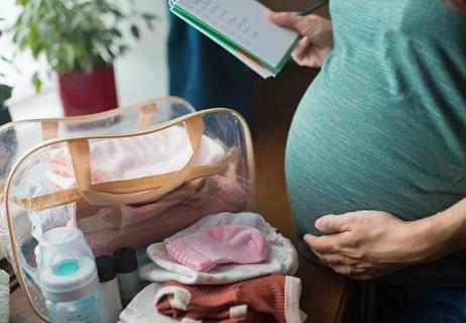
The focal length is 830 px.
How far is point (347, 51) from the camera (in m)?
1.258
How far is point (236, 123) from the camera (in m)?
1.370
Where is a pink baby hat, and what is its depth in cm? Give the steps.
Pixel: (219, 247)
Endpoints: (166, 251), (267, 243)
Apparent size = sqrt((267 - 166)^2 + (251 - 243)^2) = 101 px
Physical size: about 14.8 cm
Depth = focal length * physical size / apparent size = 830 * 14.8 / 101 = 121.6 cm
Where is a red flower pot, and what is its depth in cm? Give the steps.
Pixel: (88, 91)
Endpoints: (61, 96), (114, 86)
Apparent size = sqrt((114 - 61)^2 + (96 - 86)^2) = 54 px
Physical size: about 11.6 cm
Depth = focal length * physical size / apparent size = 830 * 11.6 / 54 = 178.3 cm
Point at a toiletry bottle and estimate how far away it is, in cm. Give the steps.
Pixel: (127, 274)
Endpoints: (125, 248), (128, 303)
Apparent size = sqrt((128 - 125)^2 + (303 - 248)^2) = 55 px
Physical size: about 7.9 cm
Depth = focal length * physical size / apparent size = 830 * 7.9 / 55 = 119.2 cm
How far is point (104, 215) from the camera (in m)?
1.218
